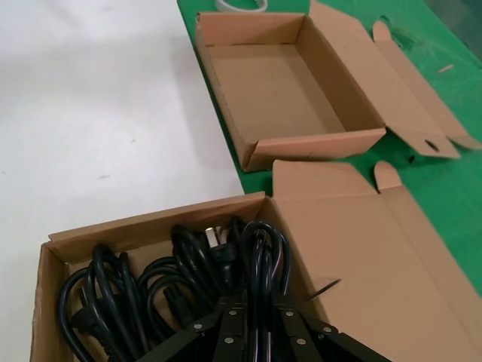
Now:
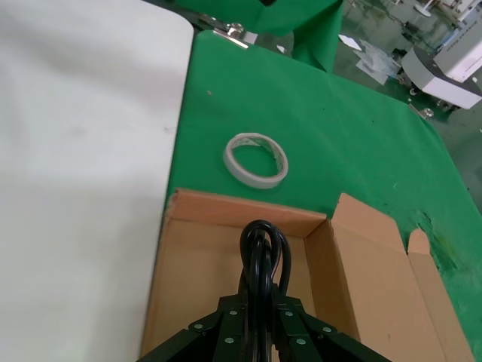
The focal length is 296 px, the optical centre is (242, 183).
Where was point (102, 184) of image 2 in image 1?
[143, 33]
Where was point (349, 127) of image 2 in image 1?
out of view
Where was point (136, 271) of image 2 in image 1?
[191, 73]
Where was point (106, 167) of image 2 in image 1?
[139, 24]
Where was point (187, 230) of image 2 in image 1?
[212, 49]
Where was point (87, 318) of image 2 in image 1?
[175, 97]
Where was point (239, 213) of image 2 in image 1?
[243, 26]
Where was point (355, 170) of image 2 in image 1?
out of view
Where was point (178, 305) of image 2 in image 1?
[225, 86]
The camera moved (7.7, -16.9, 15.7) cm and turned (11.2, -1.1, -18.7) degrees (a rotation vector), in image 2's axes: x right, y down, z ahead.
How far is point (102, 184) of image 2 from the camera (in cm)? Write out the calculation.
Same point in image 1: (143, 33)
Lens distortion: small
Corrected for the turn = (143, 33) rotated by (-11.2, 1.1, 18.7) degrees = (197, 79)
Disparity in y = 79 - 184 = -105 px
Pixels from centre = 79 - 183 = -104 px
Depth = (focal length * move down - pixels from centre * move ahead) / disparity = (296 * (-16.9) - (-104) * 15.7) / (-105) = (-5002.4 - (-1632.8)) / (-105) = -3369.6 / (-105) = 32.1 cm
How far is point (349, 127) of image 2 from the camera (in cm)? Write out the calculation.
Same point in image 1: out of view, so can't triangulate
Depth: about 58.0 cm
